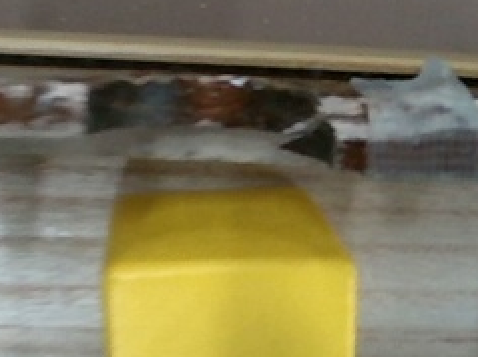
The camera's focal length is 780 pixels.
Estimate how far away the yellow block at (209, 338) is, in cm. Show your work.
Actual size ≈ 4.6 cm
Endpoints: (109, 344), (353, 331)
Size in the image = sqrt((353 - 109)^2 + (344 - 331)^2) = 244 px
Depth = focal length * actual size / size in the image = 780 * 4.6 / 244 = 14.7 cm
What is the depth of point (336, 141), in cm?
12.5
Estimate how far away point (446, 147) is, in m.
0.124
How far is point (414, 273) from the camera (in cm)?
20.2
